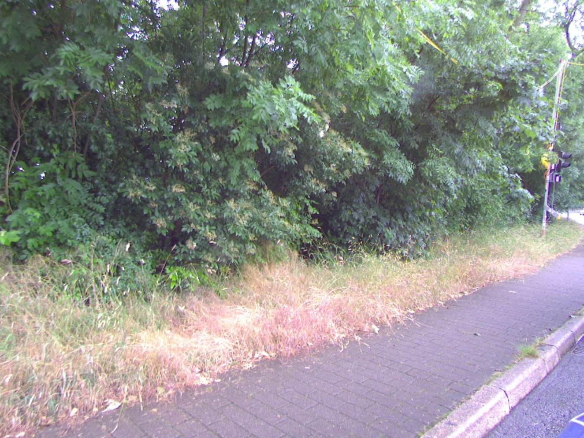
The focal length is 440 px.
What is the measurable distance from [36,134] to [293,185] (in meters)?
3.43

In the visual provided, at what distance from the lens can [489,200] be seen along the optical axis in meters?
12.6

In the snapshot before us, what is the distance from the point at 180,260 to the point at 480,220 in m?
9.66

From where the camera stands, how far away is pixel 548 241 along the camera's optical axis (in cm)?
1297

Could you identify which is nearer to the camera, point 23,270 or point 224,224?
point 23,270

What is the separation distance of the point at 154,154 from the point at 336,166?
3218mm

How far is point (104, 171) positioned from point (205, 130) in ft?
3.96

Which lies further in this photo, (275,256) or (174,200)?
(275,256)

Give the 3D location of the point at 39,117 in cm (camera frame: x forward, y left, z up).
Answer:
(379, 235, 91)

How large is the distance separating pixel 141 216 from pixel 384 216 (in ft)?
17.0

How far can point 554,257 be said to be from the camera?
11924 mm

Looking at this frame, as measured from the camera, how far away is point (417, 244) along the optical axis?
9.72 meters

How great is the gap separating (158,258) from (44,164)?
63.7 inches

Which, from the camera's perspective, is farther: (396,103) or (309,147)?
(396,103)

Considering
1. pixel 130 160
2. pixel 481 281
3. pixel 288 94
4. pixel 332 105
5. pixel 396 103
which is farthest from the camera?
pixel 481 281

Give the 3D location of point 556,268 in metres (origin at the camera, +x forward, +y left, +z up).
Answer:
(10.20, -5.56, -1.00)

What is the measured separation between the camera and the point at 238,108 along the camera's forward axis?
14.0ft

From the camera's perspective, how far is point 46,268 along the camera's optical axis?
3933mm

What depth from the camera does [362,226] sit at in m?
8.59

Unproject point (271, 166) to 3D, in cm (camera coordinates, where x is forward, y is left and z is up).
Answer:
(645, 31, 75)

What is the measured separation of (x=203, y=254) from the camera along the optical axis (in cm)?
487

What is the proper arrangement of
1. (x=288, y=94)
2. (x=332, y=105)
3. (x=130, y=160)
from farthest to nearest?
1. (x=332, y=105)
2. (x=130, y=160)
3. (x=288, y=94)

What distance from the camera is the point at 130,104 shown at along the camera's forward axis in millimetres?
4562
